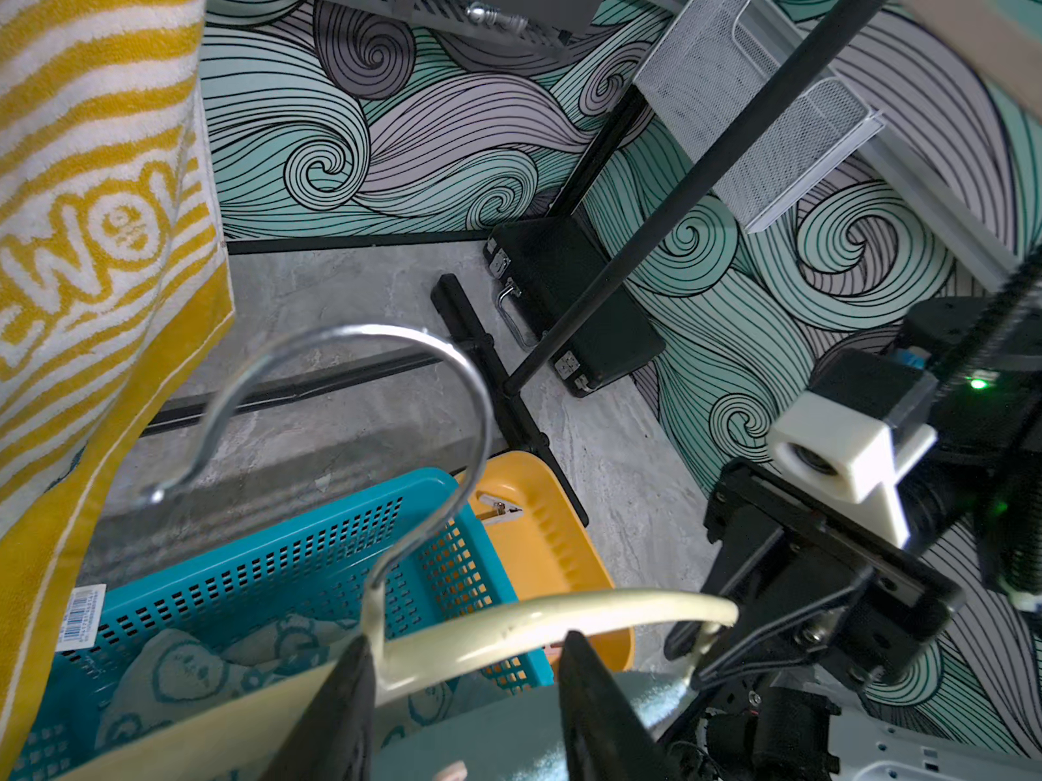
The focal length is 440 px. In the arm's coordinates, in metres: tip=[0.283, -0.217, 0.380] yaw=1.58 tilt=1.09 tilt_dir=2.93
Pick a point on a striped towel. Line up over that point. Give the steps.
Striped towel: pixel (43, 302)
Going straight down, the gripper lands at: (443, 653)
Error right in the picture: about -0.154 m
Error up in the picture: about 0.123 m
Picture right, in the arm's axes = (cos(yaw), sin(yaw)) = (cos(1.58), sin(1.58)) = (-0.009, 1.000)
Picture up, in the arm's axes = (-sin(yaw), cos(yaw)) = (-1.000, -0.009)
Move = error right * picture right + error up * picture up = -0.154 * (-0.009, 1.000) + 0.123 * (-1.000, -0.009) = (-0.122, -0.155) m
New position = tip + move = (0.283, -0.217) + (-0.122, -0.155) = (0.161, -0.372) m
Distance to move = sqrt((-0.122)^2 + (-0.155)^2) = 0.197 m
Already lined up (within 0.02 m)? 0.197 >= 0.02, so no
